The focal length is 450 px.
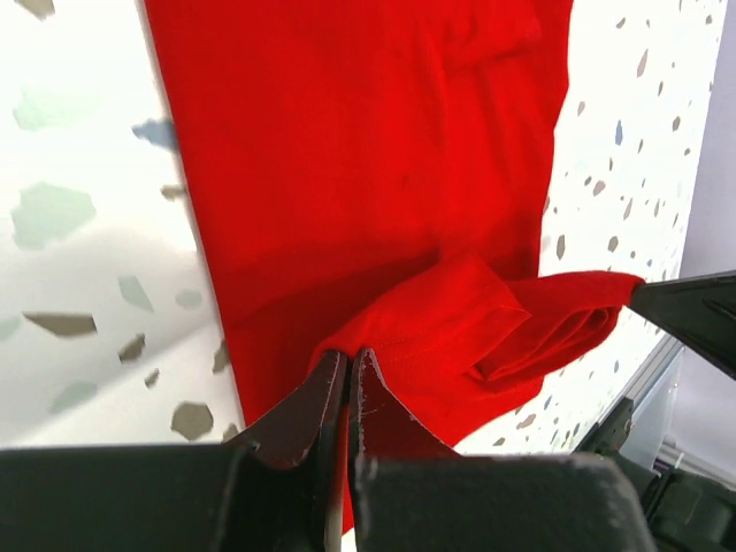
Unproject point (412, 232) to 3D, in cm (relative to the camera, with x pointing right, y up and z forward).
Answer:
(1.7, 2.2, 21.4)

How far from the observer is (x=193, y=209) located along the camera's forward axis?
0.150 meters

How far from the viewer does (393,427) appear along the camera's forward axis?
0.082 meters

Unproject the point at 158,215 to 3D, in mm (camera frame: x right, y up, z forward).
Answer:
(-70, 21, 143)

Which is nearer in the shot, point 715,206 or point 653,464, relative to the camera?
point 715,206

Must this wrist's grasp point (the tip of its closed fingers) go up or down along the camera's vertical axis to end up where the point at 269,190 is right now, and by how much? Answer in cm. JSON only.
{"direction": "up", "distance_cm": 5.7}

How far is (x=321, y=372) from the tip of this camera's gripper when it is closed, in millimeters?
33

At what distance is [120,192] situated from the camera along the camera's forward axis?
0.441ft

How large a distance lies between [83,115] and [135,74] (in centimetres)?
1.9

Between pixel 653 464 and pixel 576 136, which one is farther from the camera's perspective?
pixel 653 464

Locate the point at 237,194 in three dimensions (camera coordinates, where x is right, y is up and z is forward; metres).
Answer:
(-0.048, 0.030, 0.156)

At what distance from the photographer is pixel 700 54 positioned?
40.9 cm

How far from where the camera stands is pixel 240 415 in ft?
0.611

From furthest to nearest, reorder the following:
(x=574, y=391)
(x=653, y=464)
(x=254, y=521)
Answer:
(x=653, y=464)
(x=574, y=391)
(x=254, y=521)

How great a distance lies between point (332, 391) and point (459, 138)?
0.160m

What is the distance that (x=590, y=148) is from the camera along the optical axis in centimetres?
32.0

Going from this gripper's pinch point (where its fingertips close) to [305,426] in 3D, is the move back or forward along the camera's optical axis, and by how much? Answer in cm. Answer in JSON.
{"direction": "back", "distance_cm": 6.6}

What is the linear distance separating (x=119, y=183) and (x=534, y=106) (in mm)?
210

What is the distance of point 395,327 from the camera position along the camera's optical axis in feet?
0.536

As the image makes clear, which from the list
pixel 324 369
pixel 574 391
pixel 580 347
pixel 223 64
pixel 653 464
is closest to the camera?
pixel 324 369

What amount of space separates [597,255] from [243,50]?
0.336m

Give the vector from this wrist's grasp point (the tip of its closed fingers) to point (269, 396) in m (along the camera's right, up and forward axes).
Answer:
(-0.036, -0.024, 0.037)

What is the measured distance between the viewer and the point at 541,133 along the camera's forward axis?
0.832ft

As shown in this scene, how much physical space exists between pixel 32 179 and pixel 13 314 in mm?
38

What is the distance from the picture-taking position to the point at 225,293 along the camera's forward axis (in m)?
0.165
